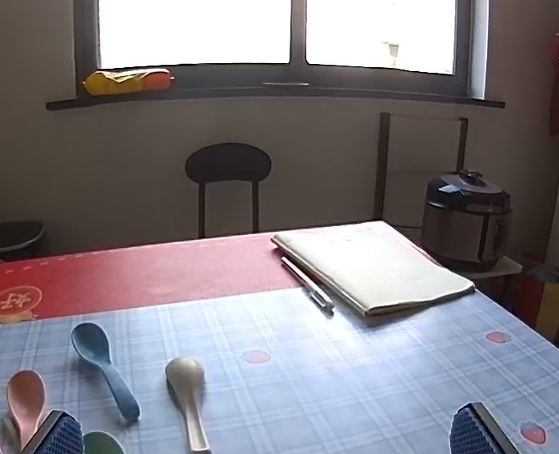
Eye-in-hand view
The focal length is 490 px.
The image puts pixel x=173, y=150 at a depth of 142cm.
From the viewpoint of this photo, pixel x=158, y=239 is 147cm away.
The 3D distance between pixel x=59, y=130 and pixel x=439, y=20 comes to 142cm.
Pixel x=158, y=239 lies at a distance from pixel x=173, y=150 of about 27cm.
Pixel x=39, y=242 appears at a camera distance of 120cm.
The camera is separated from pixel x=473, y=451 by 9cm.
